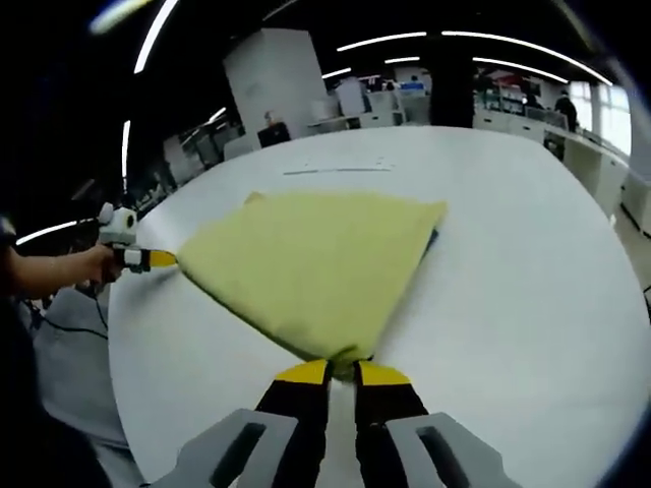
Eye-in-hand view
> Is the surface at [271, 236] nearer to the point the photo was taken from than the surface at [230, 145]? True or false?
true
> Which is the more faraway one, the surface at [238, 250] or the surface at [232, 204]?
the surface at [232, 204]
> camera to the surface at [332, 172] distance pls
436 mm
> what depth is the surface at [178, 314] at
203 mm
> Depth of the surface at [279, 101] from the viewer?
2178 mm
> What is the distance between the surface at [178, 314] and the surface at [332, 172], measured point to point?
389 mm
